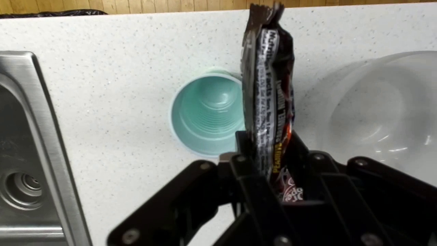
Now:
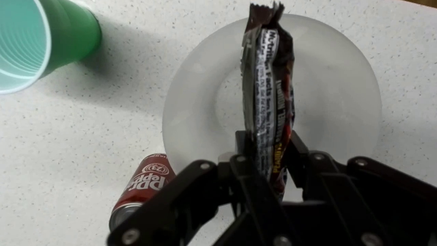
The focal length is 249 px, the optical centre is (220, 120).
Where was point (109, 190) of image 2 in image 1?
hidden
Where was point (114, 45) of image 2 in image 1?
hidden
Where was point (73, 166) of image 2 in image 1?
hidden
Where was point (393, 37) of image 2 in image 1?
out of view
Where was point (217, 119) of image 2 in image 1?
[334, 131]
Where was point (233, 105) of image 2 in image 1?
[346, 117]
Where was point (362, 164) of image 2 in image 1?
on the gripper
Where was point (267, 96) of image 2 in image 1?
moved
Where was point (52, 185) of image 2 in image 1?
hidden
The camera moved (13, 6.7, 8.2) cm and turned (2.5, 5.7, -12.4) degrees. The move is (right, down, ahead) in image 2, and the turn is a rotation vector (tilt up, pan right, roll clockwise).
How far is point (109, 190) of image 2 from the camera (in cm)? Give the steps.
In image 1: hidden, so can't triangulate
Estimated depth: about 34.7 cm
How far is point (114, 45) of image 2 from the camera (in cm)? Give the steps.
In image 1: hidden, so can't triangulate
Estimated depth: about 28.7 cm
